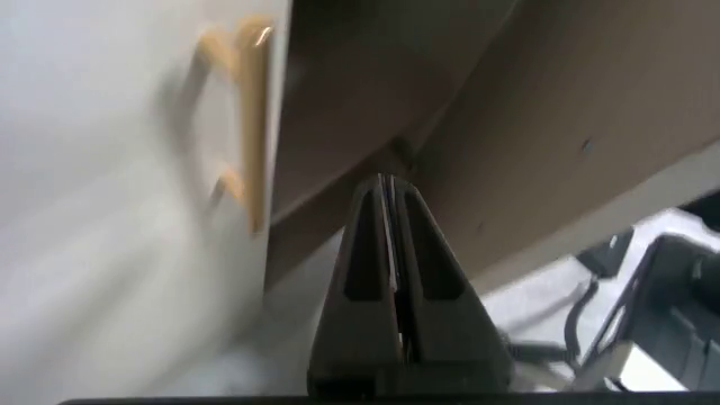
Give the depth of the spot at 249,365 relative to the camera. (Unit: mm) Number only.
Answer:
711
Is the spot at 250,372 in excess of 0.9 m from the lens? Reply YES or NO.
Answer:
NO
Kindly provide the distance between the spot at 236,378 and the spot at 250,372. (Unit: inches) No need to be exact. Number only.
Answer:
1
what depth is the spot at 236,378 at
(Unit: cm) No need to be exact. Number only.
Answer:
69
